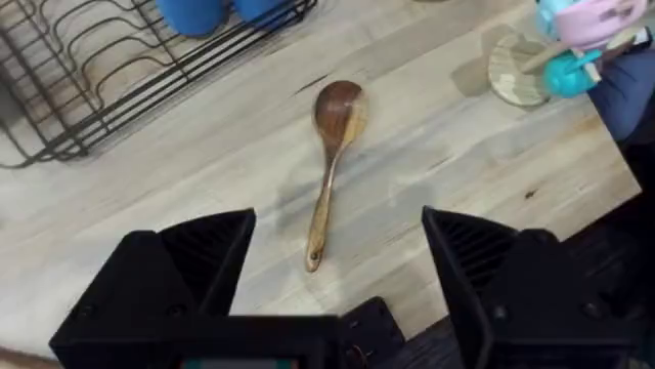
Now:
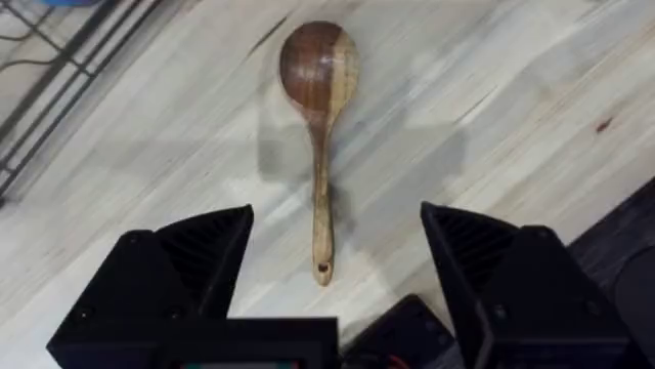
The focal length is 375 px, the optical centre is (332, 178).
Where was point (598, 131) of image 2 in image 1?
[526, 197]
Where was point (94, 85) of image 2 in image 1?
[185, 88]
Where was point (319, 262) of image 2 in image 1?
[312, 251]
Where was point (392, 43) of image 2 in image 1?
[392, 107]
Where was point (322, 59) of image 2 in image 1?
[346, 104]
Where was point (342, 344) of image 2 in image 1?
hidden
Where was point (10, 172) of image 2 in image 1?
[107, 131]
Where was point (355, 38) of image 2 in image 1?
[369, 98]
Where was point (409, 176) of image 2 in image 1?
[390, 201]
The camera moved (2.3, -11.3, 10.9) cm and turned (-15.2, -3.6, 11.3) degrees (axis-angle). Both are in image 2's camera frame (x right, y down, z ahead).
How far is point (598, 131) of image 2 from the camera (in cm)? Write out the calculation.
In image 1: (526, 197)
Lens distortion: small
With the camera's turn undone = (526, 197) rotated by (15.2, 3.6, -11.3) degrees = (555, 51)
Parallax in y = 51 - 131 = -80 px
Pixels from centre = 51 - 178 = -127 px
Depth = (focal length · move down - pixels from centre · move ahead) / parallax = (375 · (-11.3) - (-127) · 10.9) / (-80) = (-4237.5 - (-1384.3)) / (-80) = -2853.2 / (-80) = 35.7 cm
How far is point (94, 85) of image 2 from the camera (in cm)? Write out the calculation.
In image 1: (185, 88)
Lens distortion: small
With the camera's turn undone = (185, 88) rotated by (15.2, 3.6, -11.3) degrees = (173, 9)
Parallax in x = 173 - 94 = 79 px
Pixels from centre = 173 - 332 = -159 px
Depth = (focal length · move right - pixels from centre · move ahead) / parallax = (375 · 2.3 - (-159) · 10.9) / 79 = (862.5 - (-1733.1)) / 79 = 2595.6 / 79 = 32.9 cm
